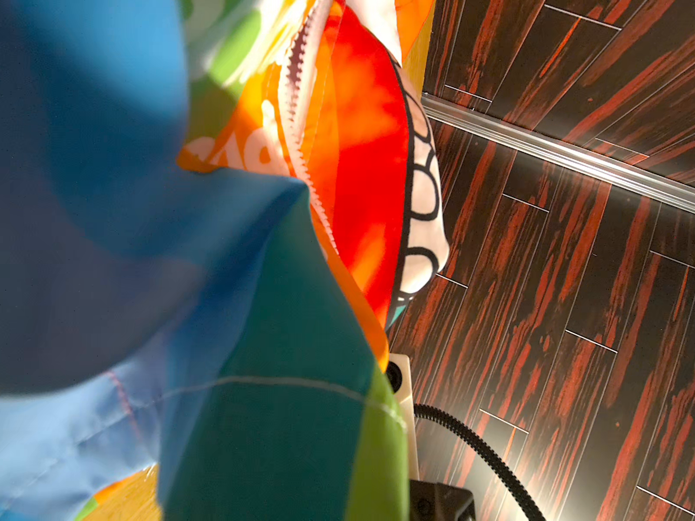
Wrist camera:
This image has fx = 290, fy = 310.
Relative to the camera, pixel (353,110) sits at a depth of 14.7 centimeters.
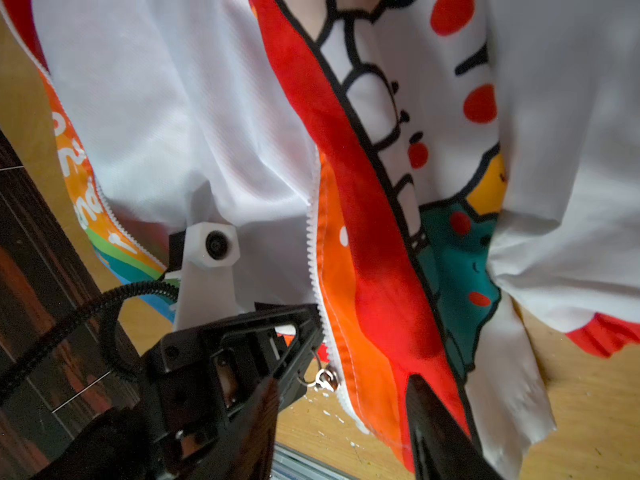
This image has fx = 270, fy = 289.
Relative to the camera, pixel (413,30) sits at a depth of 10.3 centimeters.
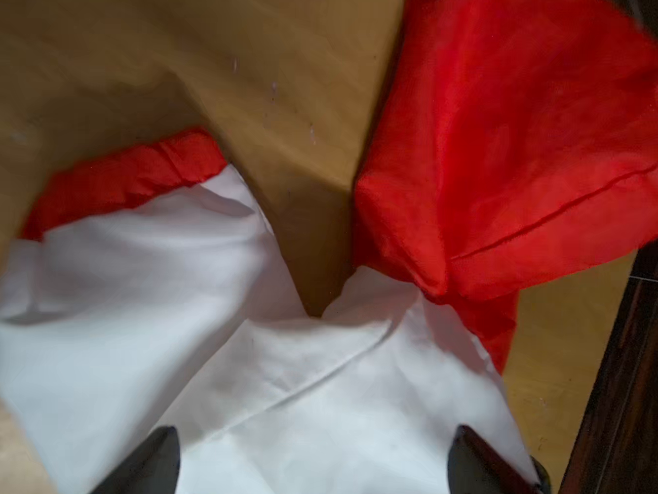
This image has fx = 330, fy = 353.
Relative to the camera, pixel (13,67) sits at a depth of 11.7 centimeters.
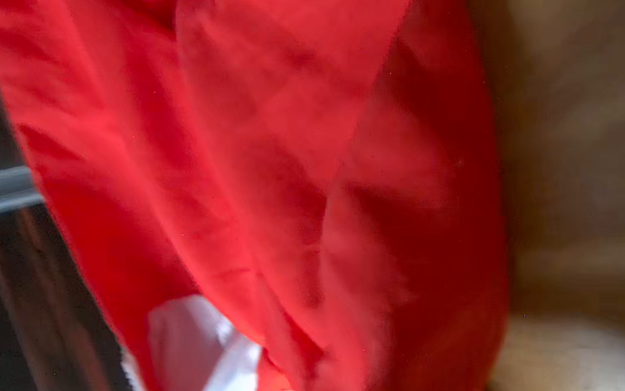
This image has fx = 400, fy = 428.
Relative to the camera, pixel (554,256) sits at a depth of 7.8 centimeters.
